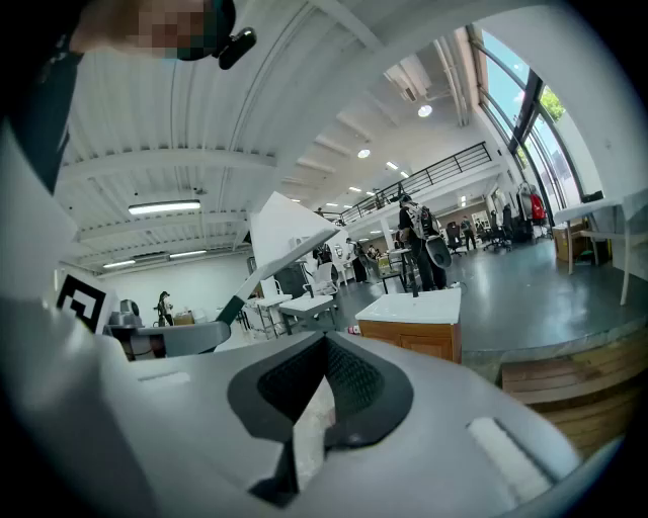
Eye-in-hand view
Input: delta depth point x=458, y=232 vs point x=326, y=282? Use feet. Answer in JSON.
Output: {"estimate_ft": 4.1}
Input: I'd like the distance from the camera to point x=434, y=191. Use feet. Answer in JSON.
Output: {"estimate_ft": 15.2}
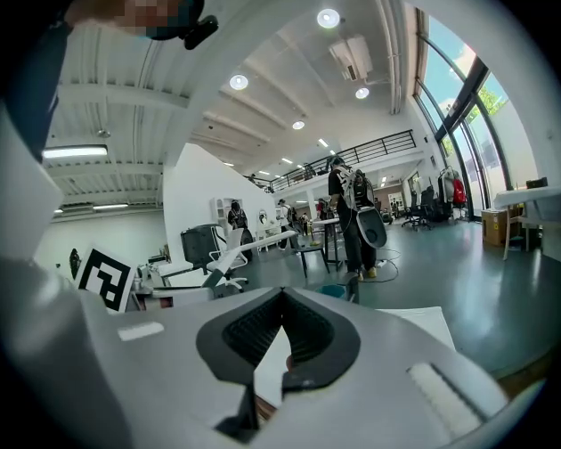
Input: I'd like the distance from the camera to point x=392, y=298. Use feet. Answer in JSON.
Output: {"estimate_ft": 3.0}
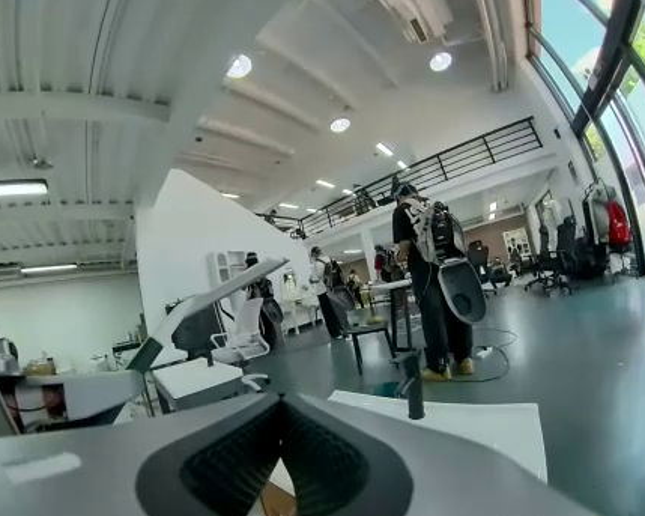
Input: I'd like the distance from the camera to point x=221, y=137. Use feet. Answer in JSON.
Output: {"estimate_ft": 18.9}
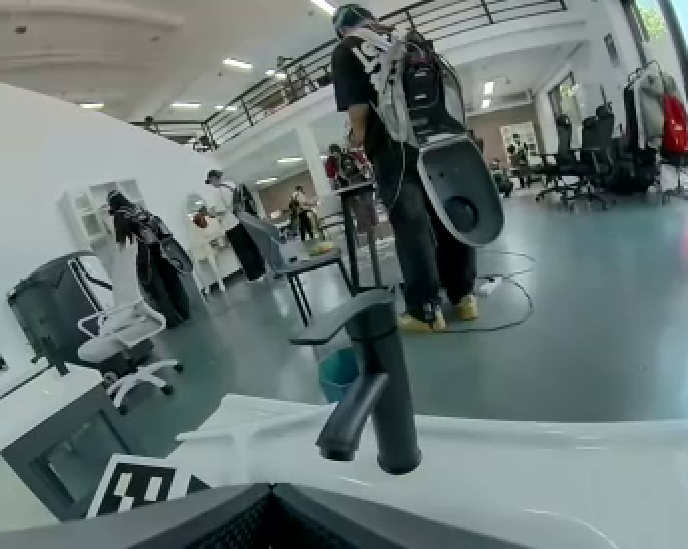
Input: I'd like the distance from the camera to point x=61, y=237. Use feet. Answer in JSON.
Output: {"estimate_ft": 7.6}
